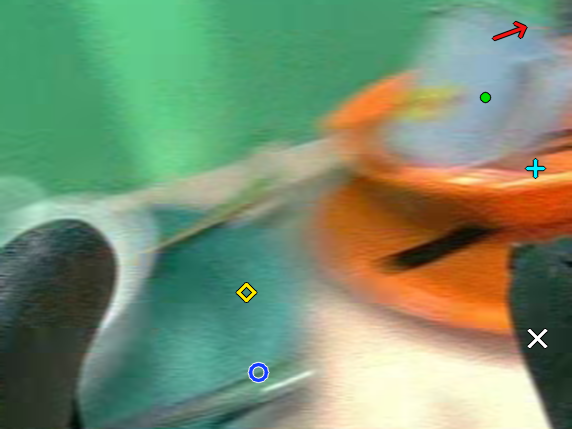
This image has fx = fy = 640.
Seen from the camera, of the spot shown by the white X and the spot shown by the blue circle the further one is the spot shown by the blue circle.
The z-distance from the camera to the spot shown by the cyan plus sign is 28 cm.
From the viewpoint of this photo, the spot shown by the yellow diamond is 29 cm away.
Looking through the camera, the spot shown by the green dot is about 28 cm away.
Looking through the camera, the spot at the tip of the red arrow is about 28 cm away.
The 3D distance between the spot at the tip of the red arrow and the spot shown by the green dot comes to 4 cm.
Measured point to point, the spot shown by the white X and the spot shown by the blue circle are 15 cm apart.
